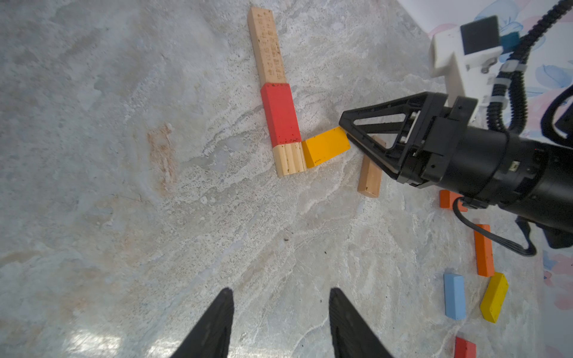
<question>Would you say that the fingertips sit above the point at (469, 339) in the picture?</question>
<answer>yes</answer>
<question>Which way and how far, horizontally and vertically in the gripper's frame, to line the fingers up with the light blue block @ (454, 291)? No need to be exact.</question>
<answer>27 cm right / 20 cm down</answer>
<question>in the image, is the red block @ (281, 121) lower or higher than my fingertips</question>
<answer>higher</answer>
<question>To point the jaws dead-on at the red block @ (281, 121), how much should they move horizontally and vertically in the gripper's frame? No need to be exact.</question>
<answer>0 cm left / 5 cm up</answer>
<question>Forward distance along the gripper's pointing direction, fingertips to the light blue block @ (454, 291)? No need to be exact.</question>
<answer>15 cm</answer>
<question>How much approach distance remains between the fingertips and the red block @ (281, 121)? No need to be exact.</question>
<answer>15 cm</answer>
